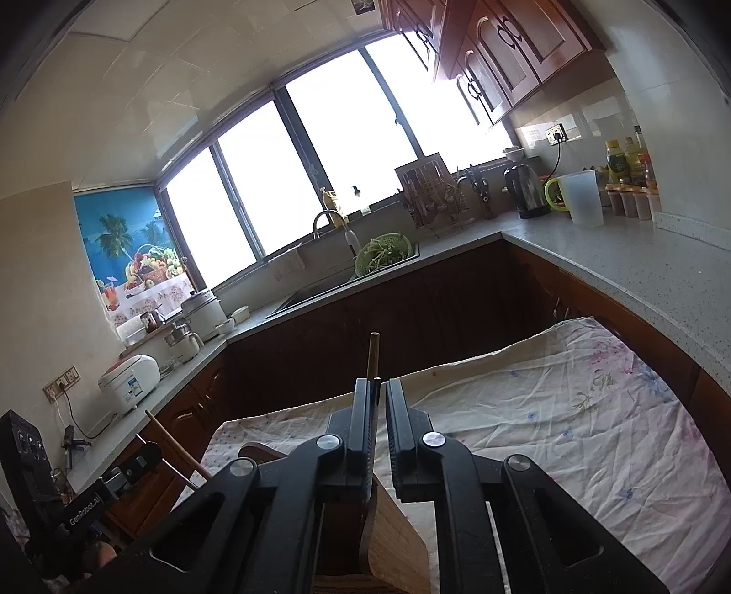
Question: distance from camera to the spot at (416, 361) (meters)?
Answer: Approx. 1.252 m.

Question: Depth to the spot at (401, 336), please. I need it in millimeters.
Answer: Approx. 1211 mm.

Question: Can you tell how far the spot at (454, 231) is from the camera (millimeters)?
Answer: Approx. 1301 mm.

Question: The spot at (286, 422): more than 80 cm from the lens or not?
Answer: No.

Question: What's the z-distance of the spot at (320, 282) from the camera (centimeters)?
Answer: Approx. 166.3 cm.

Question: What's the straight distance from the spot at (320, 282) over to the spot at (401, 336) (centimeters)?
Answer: Approx. 68.7 cm.

